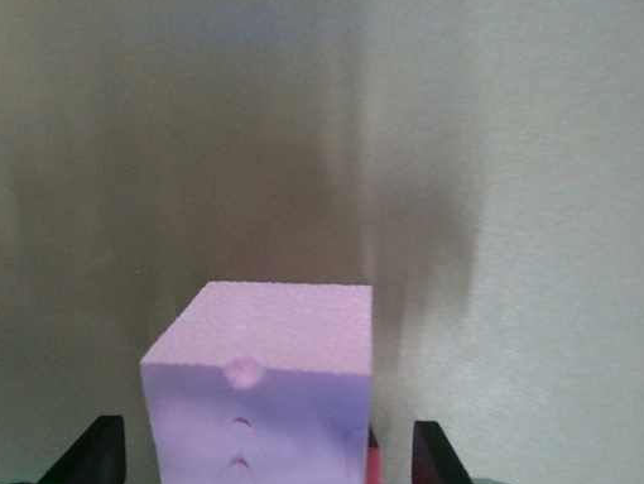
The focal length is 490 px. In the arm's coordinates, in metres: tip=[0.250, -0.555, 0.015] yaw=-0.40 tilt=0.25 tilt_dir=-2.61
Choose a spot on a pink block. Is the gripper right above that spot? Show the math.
Pink block: pixel (260, 459)
Where the gripper would land: (270, 445)
Offset right in the image ≈ 0.005 m (measured in the arm's xy plane; from this camera angle, the point appears left of the landing spot)
Offset up in the image ≈ 0.019 m (measured in the arm's xy plane; from this camera angle, the point appears below the landing spot)
Image right, in the arm's axes = (cos(yaw), sin(yaw)) = (cos(-0.40), sin(-0.40)) = (0.921, -0.389)
Image up, in the arm's axes = (-sin(yaw), cos(yaw)) = (0.389, 0.921)
Move = offset right × image right + offset up × image up = 0.005 × (0.921, -0.389) + 0.019 × (0.389, 0.921) = (0.012, 0.016) m
New position = tip + move = (0.250, -0.555) + (0.012, 0.016) = (0.262, -0.539) m
Distance to move = √(0.012² + 0.016²) = 0.02000 m
Lined up (within 0.02 m)? 0.02000 ≥ 0.02, so no
